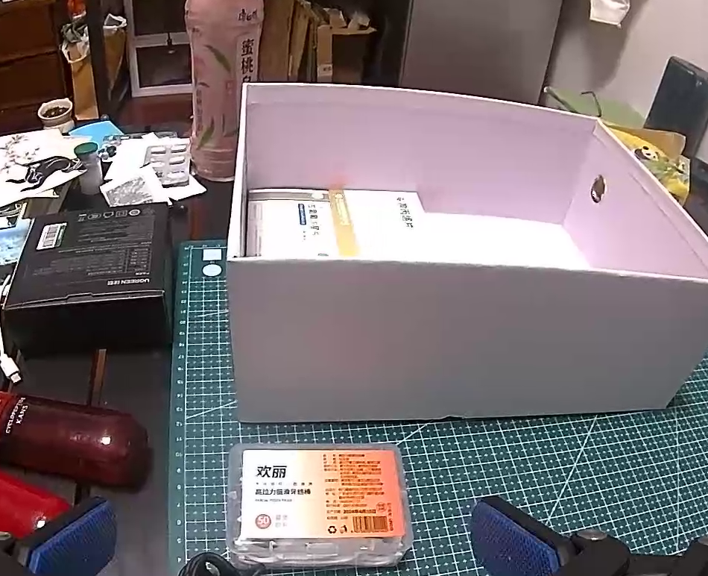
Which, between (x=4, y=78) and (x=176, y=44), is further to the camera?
(x=176, y=44)

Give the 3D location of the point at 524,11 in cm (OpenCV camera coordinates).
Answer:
(55.9, -90.3, 157.8)

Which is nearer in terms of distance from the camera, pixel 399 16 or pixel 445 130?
pixel 445 130

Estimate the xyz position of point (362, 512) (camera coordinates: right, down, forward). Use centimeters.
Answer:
(0.5, 9.7, 22.9)

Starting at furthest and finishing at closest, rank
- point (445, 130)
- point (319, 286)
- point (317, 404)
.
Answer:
point (445, 130) > point (317, 404) > point (319, 286)

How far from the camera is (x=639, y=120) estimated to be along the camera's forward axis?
4.309 feet

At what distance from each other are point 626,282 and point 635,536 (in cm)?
14.1

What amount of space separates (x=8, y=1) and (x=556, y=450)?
1.951 metres

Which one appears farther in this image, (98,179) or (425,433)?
(98,179)

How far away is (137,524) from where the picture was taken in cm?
23.8

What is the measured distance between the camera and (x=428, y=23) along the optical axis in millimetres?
1584

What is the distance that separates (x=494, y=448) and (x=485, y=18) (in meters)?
1.640

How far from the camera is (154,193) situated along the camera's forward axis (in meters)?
0.445

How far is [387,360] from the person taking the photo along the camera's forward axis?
0.271m

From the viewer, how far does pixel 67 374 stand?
0.300 meters

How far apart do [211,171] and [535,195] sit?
28.4cm

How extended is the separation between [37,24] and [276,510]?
1850mm

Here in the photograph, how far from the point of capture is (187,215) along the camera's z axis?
0.439m

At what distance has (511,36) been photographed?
5.359 ft

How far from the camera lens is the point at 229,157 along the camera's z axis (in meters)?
0.469

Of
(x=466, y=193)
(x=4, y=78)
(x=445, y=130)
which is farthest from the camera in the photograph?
(x=4, y=78)

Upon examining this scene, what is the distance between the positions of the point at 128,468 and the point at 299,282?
126 mm

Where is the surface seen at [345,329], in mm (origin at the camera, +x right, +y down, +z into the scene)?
(-4, 19, 253)
